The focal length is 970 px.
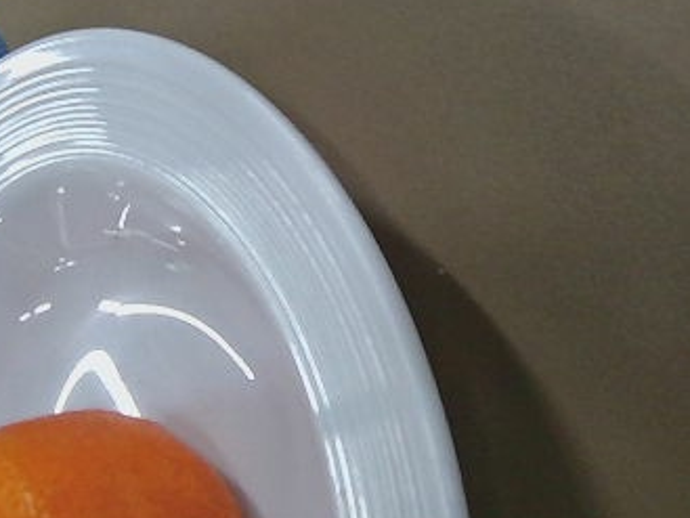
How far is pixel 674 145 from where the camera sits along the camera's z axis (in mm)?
162

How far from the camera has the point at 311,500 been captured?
0.187 m

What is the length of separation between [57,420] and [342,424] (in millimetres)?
71

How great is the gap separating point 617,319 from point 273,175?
0.208ft

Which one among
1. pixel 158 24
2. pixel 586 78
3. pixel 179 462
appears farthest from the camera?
pixel 158 24

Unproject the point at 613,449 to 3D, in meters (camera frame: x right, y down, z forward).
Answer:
(0.045, 0.032, 0.169)

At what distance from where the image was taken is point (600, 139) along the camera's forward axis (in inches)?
6.70

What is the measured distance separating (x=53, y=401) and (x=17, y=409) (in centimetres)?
1.2

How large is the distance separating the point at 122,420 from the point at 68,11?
0.132m

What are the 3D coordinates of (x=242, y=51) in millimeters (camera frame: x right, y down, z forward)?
(-25, -50, 228)

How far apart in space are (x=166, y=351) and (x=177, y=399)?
0.011 meters

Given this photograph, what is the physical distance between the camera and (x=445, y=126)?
0.626 feet

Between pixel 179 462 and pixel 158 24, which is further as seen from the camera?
pixel 158 24

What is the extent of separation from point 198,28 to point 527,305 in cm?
11.2

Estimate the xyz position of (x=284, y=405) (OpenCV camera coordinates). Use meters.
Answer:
(-0.012, 0.028, 0.192)

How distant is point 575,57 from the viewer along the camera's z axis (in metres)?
0.173

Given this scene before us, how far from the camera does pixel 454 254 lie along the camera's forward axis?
18.9cm

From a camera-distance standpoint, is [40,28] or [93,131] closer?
[93,131]

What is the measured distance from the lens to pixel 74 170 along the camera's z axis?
0.684 ft

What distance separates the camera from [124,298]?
8.78 inches

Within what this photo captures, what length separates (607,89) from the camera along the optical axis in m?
0.169

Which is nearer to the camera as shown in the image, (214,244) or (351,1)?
(214,244)

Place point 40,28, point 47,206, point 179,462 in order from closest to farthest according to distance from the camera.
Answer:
point 179,462 → point 47,206 → point 40,28
